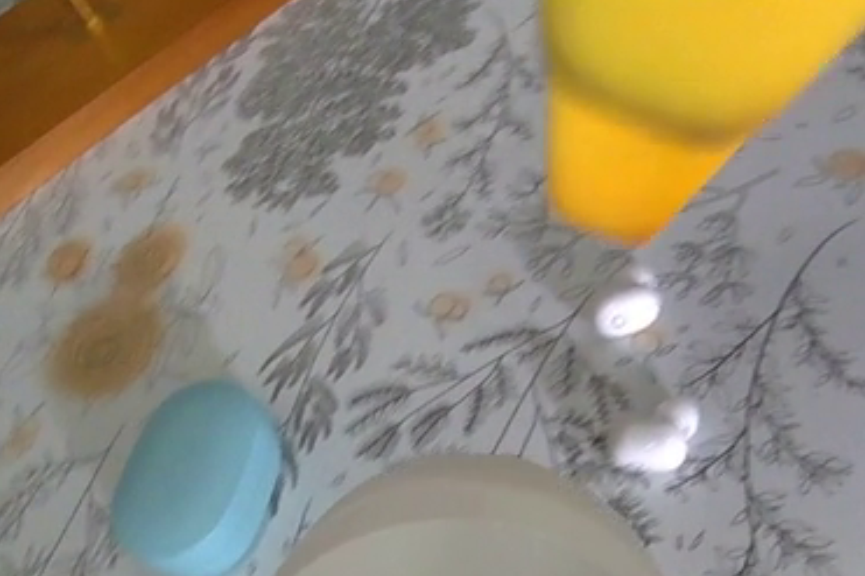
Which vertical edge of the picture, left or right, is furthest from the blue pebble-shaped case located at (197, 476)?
Right.
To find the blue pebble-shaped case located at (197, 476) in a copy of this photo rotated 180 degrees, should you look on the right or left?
Right.
